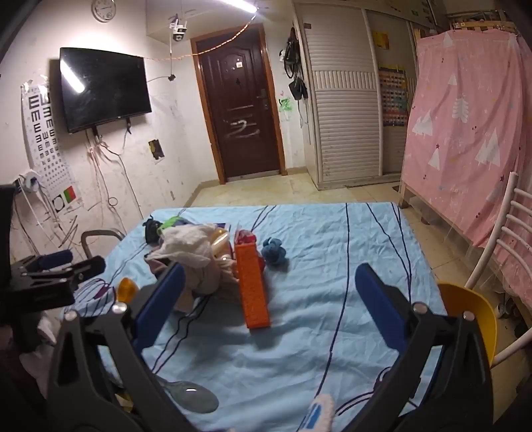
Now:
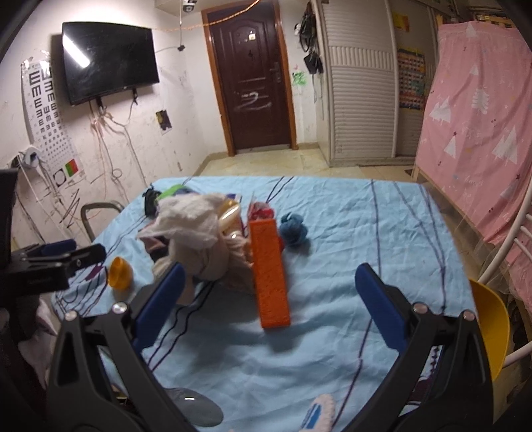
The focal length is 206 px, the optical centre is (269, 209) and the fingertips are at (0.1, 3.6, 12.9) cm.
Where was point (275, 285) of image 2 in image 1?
[256, 294]
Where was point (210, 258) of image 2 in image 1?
[205, 275]
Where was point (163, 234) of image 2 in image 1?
[168, 256]
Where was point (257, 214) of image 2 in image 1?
[242, 240]
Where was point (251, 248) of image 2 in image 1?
[237, 266]
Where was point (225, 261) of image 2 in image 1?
[217, 278]
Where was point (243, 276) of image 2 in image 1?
[232, 290]
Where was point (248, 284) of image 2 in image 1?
[237, 296]
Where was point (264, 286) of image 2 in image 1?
[248, 295]
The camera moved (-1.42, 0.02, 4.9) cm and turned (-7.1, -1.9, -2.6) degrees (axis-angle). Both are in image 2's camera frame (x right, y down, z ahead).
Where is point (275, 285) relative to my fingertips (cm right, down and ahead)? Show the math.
In image 1: (256, 294)
Lens distortion: too large to triangulate
Depth ≈ 15.5 cm
Right of the camera ≈ 0.4 cm
Down from the camera ≈ 6.0 cm
From the fingertips = (right, down, depth) - fingertips = (0.4, 6.0, 15.5) - (0.1, 3.6, 12.9) = (0.3, 2.4, 2.6) cm
Would the fingertips close on that exact spot? no
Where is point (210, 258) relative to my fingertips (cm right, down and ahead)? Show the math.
In image 1: (205, 275)
Lens distortion: too large to triangulate
Depth ≈ 16.3 cm
Right of the camera ≈ -4.9 cm
Down from the camera ≈ 4.1 cm
From the fingertips = (right, down, depth) - fingertips = (-4.9, 4.1, 16.3) - (0.1, 3.6, 12.9) = (-5.0, 0.5, 3.4) cm
Would the fingertips close on that exact spot? no
